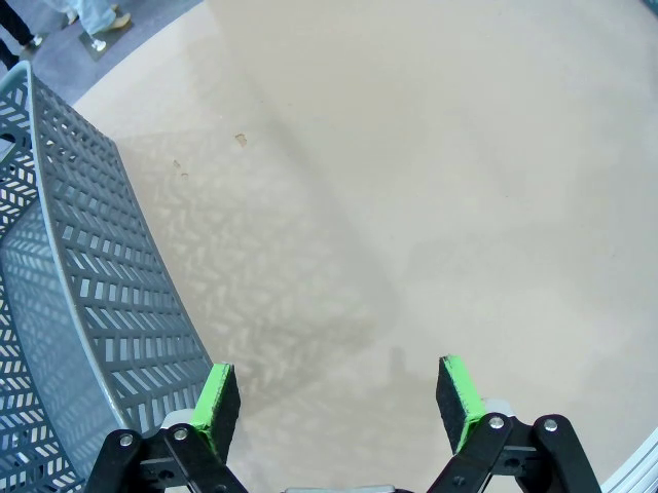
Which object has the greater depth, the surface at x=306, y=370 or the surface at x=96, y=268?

The surface at x=306, y=370.

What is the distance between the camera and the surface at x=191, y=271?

About 269 mm.

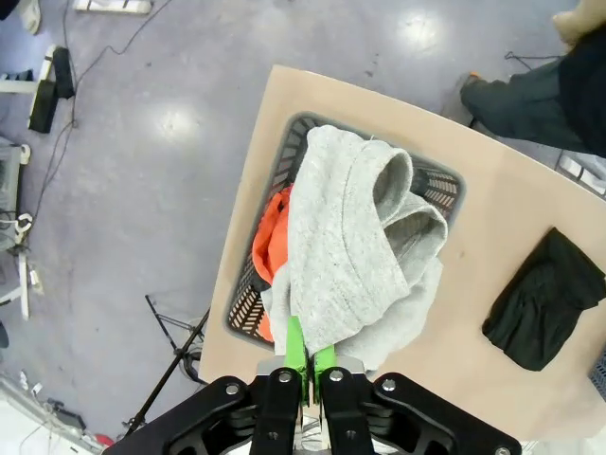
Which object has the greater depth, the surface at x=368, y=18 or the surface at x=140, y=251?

The surface at x=140, y=251.

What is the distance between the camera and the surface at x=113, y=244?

About 1538 mm.

